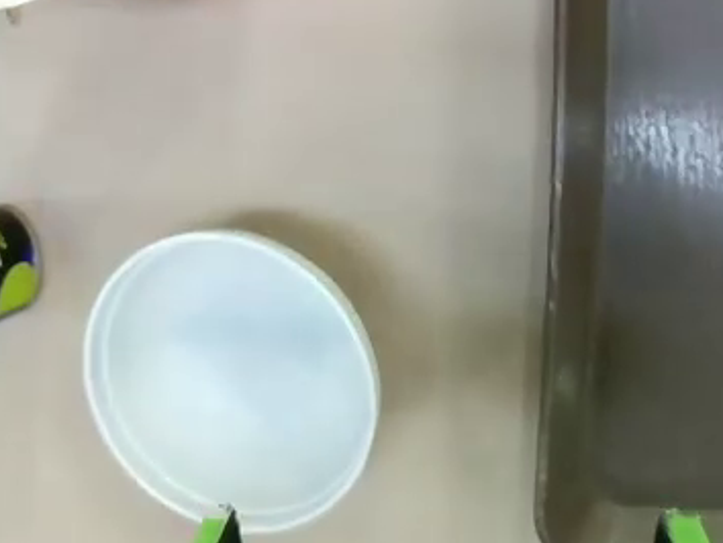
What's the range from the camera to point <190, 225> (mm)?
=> It's about 301 mm away.
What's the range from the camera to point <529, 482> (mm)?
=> It's about 290 mm away.
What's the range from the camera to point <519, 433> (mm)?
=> It's about 286 mm away.
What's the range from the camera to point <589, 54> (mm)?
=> It's about 243 mm away.
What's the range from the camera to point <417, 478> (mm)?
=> It's about 301 mm away.
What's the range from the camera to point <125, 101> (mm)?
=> It's about 296 mm away.
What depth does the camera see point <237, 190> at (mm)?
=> It's 292 mm away.
